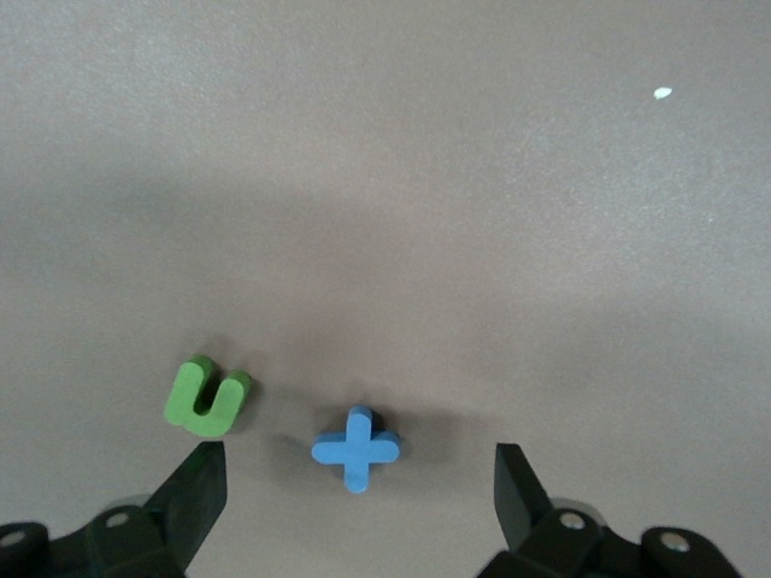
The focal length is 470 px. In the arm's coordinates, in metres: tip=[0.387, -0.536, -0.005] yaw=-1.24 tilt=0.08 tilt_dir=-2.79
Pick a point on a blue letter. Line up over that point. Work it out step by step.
Blue letter: at (355, 448)
Spot straight below the gripper: (360, 470)
Gap right in the image ≈ -0.001 m
Gap up in the image ≈ 0.010 m
Image right, in the arm's axes = (cos(yaw), sin(yaw)) = (cos(-1.24), sin(-1.24)) = (0.325, -0.946)
Image up, in the arm's axes = (-sin(yaw), cos(yaw)) = (0.946, 0.325)
Move = gap right × image right + gap up × image up = -0.001 × (0.325, -0.946) + 0.010 × (0.946, 0.325) = (0.009, 0.004) m
New position = tip + move = (0.387, -0.536) + (0.009, 0.004) = (0.396, -0.532) m
Length of the move = √(0.009² + 0.004²) = 0.010 m
Lined up before moving (within 0.02 m)? 0.010 < 0.02, so yes
